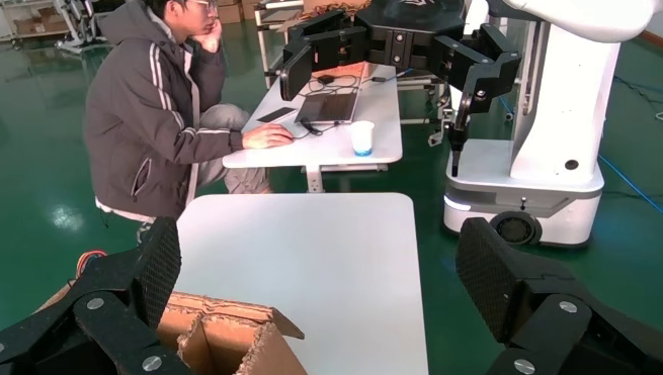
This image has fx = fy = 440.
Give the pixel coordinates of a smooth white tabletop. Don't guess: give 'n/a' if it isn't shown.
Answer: (311, 265)
